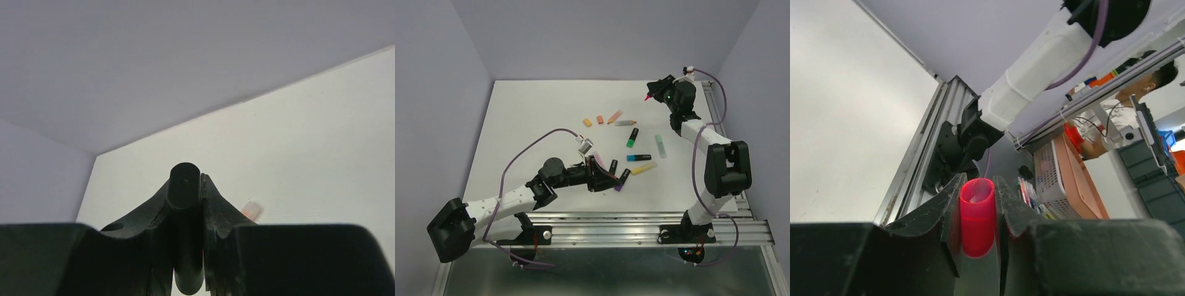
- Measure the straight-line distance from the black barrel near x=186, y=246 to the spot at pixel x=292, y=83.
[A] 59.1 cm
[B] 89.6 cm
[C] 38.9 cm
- [C]
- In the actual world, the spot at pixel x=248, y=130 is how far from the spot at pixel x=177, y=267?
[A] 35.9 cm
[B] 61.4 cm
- [A]
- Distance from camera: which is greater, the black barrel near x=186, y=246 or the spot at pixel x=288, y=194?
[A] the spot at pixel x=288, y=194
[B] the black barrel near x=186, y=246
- [A]
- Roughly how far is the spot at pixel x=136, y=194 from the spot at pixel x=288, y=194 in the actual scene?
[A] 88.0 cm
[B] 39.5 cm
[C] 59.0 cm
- [B]
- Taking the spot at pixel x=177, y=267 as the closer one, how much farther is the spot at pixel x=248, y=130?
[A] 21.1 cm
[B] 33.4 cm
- [B]
